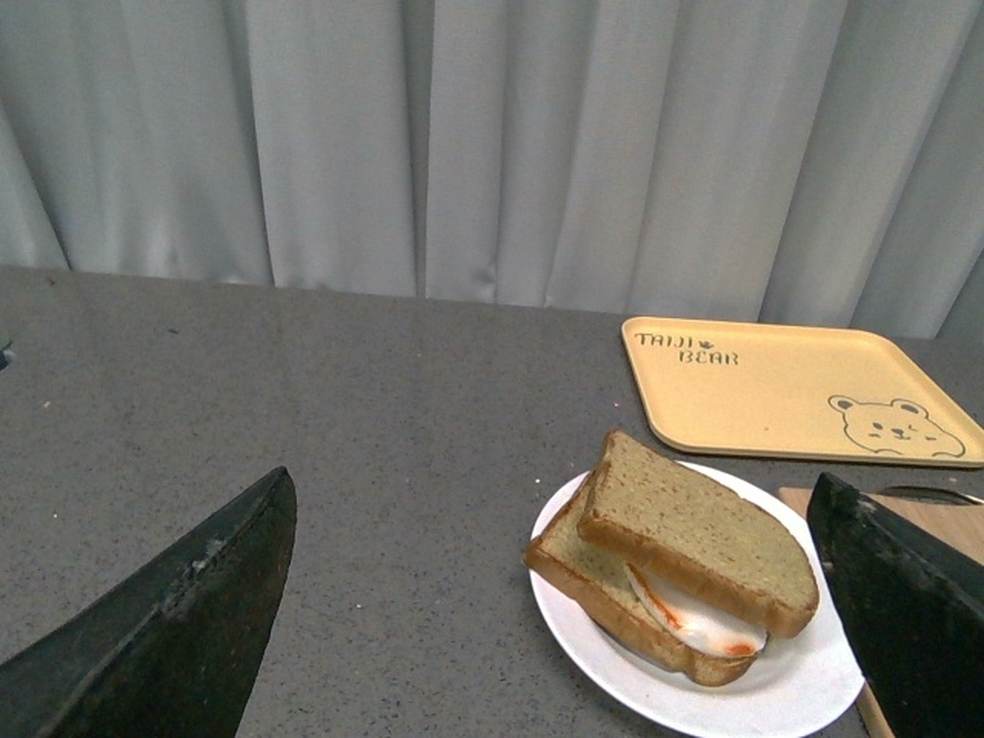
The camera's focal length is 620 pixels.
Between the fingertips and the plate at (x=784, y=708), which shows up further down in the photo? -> The plate at (x=784, y=708)
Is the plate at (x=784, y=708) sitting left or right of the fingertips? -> Right
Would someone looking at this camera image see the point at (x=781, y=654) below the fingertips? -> Yes
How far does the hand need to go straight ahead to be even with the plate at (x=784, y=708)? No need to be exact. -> 4 inches
